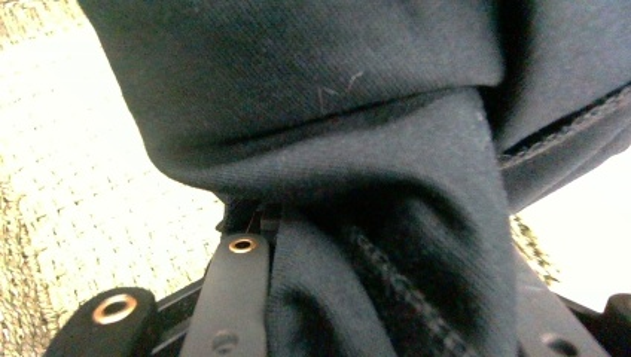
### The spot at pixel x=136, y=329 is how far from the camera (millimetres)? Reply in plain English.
In this image, the depth of the spot at pixel x=136, y=329 is roughly 57 mm.

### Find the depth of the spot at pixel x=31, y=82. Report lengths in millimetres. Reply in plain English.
Measured from the camera, the spot at pixel x=31, y=82 is 252 mm away.

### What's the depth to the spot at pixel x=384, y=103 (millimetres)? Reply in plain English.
In camera coordinates, the spot at pixel x=384, y=103 has a depth of 62 mm.

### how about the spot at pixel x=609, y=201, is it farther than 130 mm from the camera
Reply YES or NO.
YES.

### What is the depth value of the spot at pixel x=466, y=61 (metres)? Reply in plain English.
The depth of the spot at pixel x=466, y=61 is 0.061 m.

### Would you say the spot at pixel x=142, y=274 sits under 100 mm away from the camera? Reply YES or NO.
NO.

